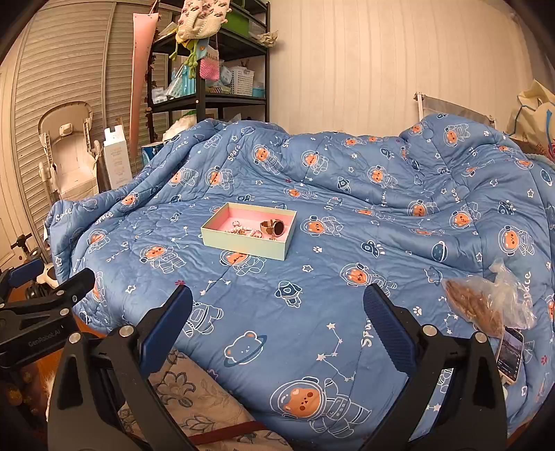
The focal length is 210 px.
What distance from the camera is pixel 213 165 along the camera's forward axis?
2.377ft

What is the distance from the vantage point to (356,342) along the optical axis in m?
0.27

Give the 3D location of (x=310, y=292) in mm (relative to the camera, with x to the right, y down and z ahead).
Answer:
(60, 121, 361)

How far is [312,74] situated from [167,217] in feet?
4.67

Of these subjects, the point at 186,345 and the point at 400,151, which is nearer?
the point at 186,345

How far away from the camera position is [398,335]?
0.07m

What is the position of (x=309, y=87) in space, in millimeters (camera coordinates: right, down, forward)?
(247, -1014, 1348)

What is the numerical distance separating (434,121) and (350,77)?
0.86 m

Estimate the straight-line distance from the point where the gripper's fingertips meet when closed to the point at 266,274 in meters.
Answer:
0.28

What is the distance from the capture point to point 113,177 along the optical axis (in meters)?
0.74

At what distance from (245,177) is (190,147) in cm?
26.0

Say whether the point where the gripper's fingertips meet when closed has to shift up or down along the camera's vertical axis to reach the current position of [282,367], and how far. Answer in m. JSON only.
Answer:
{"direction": "down", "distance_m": 0.152}

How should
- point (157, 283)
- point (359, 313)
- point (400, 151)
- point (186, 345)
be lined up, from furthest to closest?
point (400, 151), point (157, 283), point (359, 313), point (186, 345)

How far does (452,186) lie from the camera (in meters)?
0.49

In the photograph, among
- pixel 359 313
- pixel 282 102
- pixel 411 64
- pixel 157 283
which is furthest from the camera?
pixel 282 102

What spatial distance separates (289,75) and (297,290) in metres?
1.61

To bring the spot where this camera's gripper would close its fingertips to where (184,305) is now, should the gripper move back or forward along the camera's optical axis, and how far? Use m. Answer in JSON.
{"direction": "back", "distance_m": 0.033}

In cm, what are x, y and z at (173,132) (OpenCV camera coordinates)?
(-55.6, -49.6, 98.2)

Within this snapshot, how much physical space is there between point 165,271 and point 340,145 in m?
0.75

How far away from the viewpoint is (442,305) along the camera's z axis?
298 millimetres

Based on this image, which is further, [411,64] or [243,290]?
[411,64]

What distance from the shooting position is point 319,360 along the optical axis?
24.4 cm

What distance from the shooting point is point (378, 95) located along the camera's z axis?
116.7cm

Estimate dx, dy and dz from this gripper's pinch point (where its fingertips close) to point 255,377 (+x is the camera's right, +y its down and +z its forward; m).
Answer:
(-0.029, 0.163, 0.094)

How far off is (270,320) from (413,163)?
0.81 metres

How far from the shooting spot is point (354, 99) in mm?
1255

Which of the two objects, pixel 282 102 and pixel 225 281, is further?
pixel 282 102
